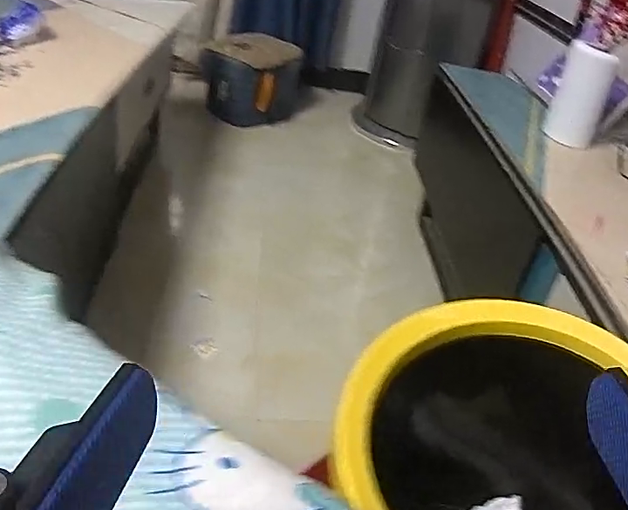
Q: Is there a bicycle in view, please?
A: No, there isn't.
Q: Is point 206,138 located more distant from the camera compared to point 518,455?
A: yes
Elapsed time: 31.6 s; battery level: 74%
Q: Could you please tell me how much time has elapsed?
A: The elapsed time is 31.6 s.
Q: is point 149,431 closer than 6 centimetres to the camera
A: no
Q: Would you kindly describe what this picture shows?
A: A gripper's two dark blue fingers are seen in a room with a shiny tiled floor, desks on both sides, a black bin with a yellow rim, a patterned cloth and a dark box-like container in the background.
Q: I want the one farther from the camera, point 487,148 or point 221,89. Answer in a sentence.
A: I think point 221,89.
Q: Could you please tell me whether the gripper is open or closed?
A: It is open.
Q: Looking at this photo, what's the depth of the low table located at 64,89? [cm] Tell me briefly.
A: 81.1 centimetres.
